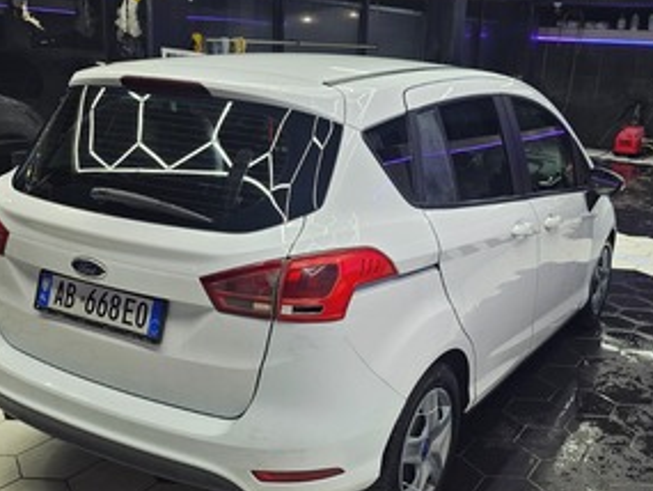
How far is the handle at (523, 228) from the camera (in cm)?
298.5
